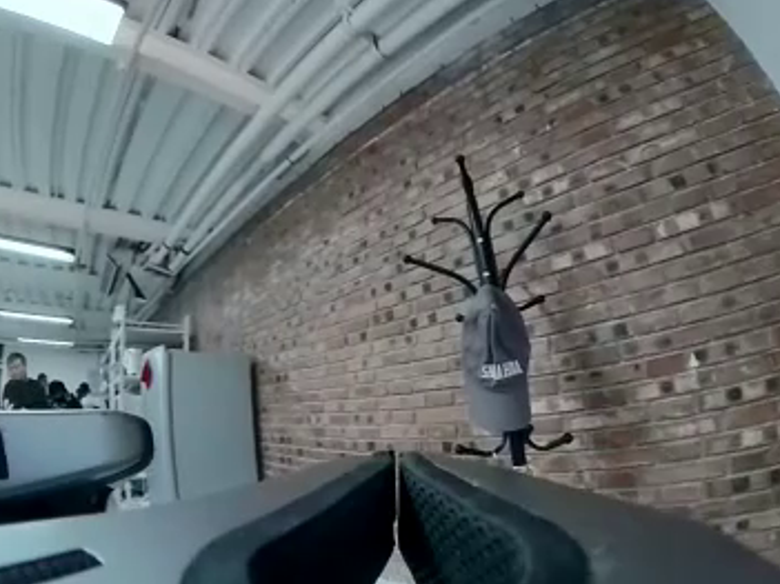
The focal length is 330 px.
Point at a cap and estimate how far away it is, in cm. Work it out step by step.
Location: (494, 331)
Edge pixels: (496, 287), (496, 434)
Apparent span = 434 - 287 = 147 px
Actual span ≈ 28.7 cm
Distance from the camera = focal length × actual span / apparent span = 330 × 28.7 / 147 = 64.4 cm
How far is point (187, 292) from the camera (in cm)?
318.2
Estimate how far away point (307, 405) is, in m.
1.612
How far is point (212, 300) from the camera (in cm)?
265.7
